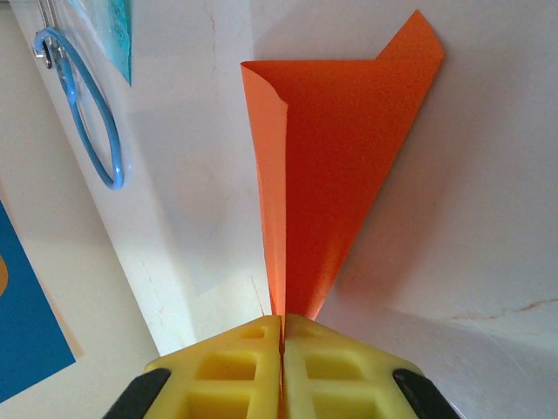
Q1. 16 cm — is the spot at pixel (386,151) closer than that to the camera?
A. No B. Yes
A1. B.

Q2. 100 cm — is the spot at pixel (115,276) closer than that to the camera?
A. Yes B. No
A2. A.

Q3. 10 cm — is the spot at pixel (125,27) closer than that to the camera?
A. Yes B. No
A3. B.

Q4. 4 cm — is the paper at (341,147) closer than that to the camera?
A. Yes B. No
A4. B.

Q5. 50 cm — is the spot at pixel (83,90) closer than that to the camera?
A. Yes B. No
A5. A.

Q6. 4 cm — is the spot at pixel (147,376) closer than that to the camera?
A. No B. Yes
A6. A.

